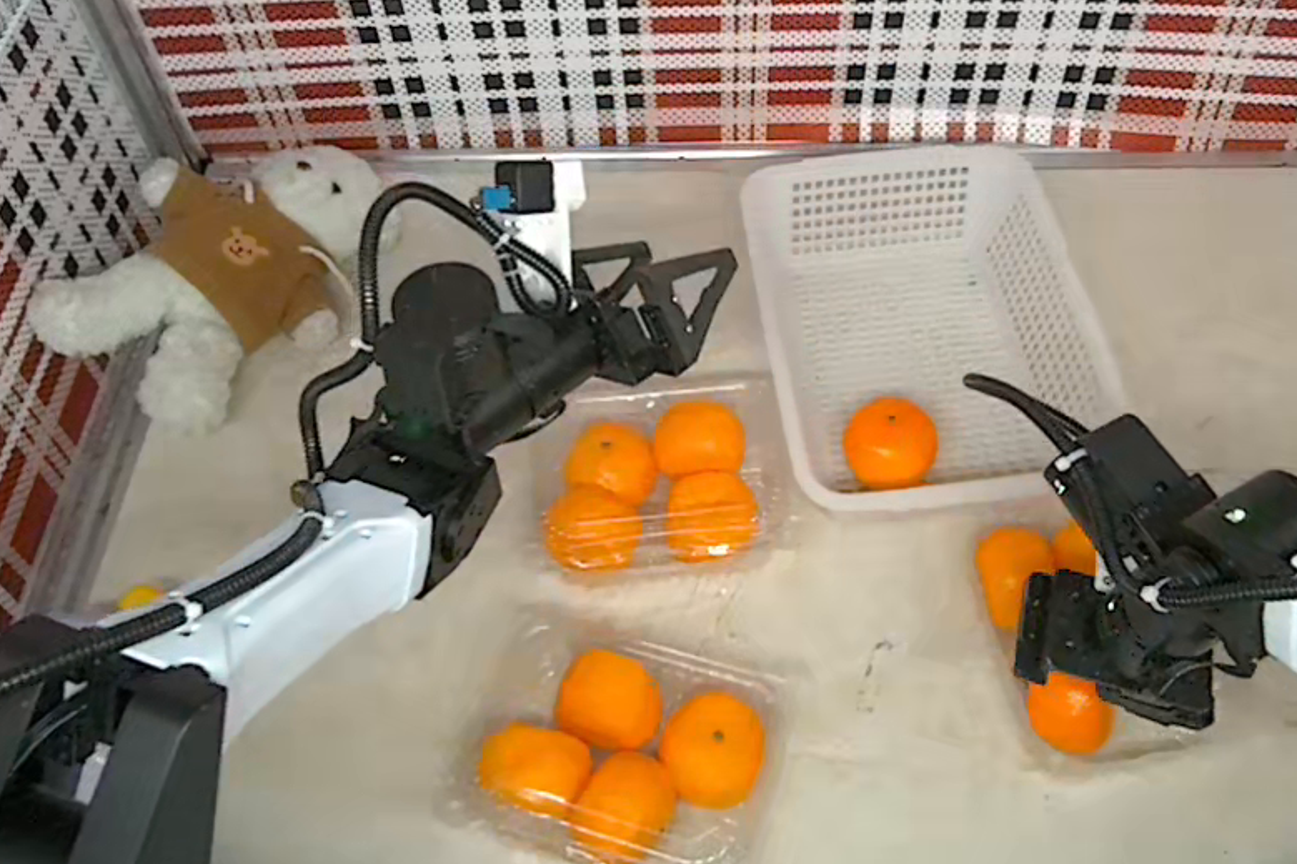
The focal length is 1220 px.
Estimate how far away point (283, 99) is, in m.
1.225
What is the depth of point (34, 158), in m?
1.028
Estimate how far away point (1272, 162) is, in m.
1.264
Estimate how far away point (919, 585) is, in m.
0.947
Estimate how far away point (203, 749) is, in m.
0.448
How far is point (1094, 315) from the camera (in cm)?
97.4
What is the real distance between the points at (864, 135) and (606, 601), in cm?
58.0
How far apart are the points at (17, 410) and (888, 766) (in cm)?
74.0
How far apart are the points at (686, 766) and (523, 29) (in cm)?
69.1
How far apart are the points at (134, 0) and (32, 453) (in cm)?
41.3
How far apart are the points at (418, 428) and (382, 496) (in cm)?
5.2
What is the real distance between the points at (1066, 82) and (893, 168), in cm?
25.9
